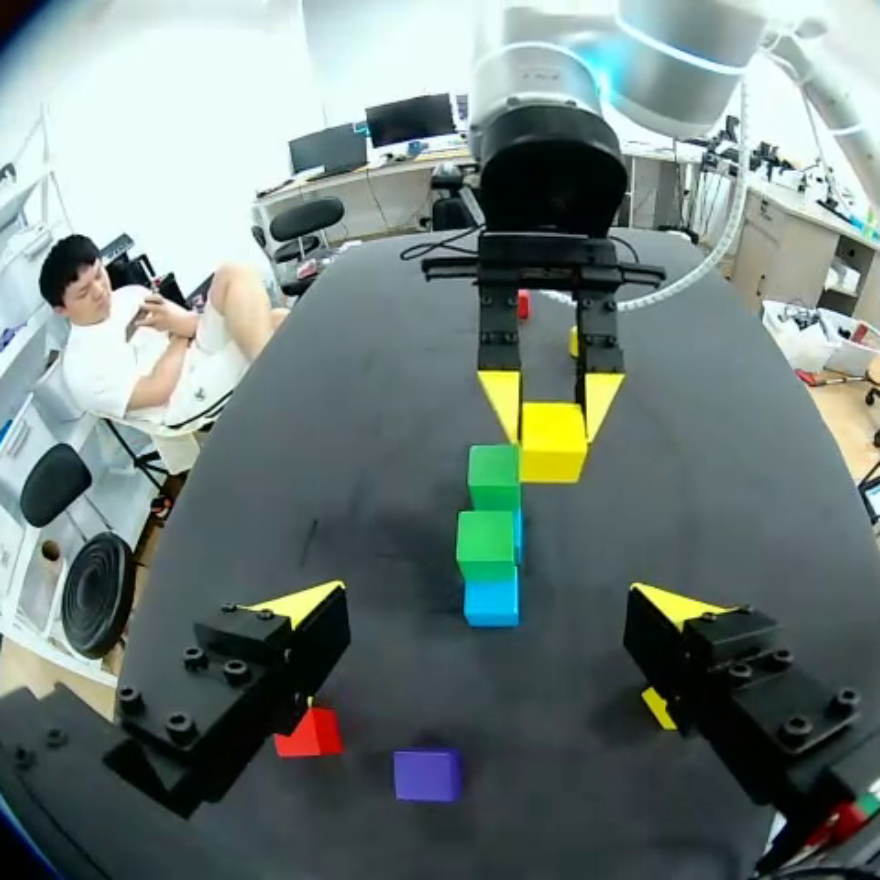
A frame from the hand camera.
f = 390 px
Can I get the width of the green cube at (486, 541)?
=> 3.0 centimetres
